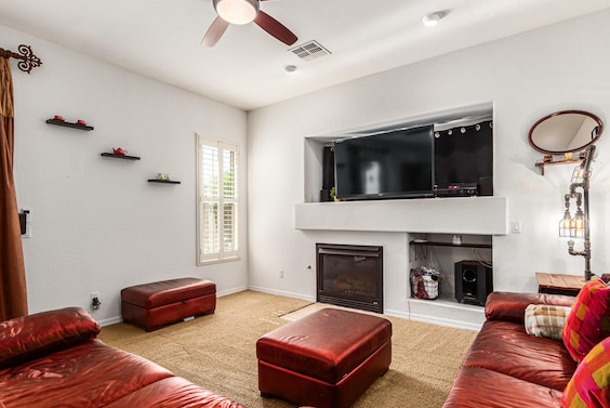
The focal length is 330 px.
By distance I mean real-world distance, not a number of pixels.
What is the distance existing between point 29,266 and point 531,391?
402 centimetres

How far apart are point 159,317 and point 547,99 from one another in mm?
4424

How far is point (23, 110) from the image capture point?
3.21 metres

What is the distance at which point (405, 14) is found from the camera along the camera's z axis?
290 centimetres

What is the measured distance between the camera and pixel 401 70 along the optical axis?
12.8ft

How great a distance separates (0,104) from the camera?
2.97 meters

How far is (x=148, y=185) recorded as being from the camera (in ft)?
13.7

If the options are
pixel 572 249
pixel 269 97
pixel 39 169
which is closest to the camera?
pixel 572 249

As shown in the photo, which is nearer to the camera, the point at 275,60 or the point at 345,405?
the point at 345,405

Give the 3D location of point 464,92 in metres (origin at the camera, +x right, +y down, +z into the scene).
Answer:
(1.70, -1.18, 3.50)

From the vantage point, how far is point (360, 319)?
95.3 inches

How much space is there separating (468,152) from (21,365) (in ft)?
13.8

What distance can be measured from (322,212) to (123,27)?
9.65 feet

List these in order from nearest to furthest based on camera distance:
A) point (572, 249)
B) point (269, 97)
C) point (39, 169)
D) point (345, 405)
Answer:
point (345, 405) < point (572, 249) < point (39, 169) < point (269, 97)

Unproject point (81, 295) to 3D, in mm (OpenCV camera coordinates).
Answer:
(-2366, 977, 3534)

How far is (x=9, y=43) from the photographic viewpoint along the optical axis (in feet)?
10.3

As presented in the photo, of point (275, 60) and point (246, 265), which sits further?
point (246, 265)

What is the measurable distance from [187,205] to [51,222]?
1.56 metres

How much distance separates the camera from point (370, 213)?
161 inches

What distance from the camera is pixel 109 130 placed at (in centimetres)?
383

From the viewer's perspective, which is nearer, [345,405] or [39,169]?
[345,405]

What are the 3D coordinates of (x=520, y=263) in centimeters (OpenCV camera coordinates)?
(210, 58, 316)

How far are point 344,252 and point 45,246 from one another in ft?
10.7
